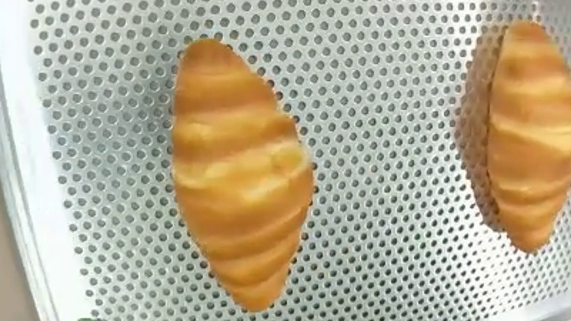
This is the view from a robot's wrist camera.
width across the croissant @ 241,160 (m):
0.07
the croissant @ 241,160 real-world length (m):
0.13
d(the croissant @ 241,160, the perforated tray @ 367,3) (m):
0.11
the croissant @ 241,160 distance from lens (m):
0.23
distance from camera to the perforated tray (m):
0.27
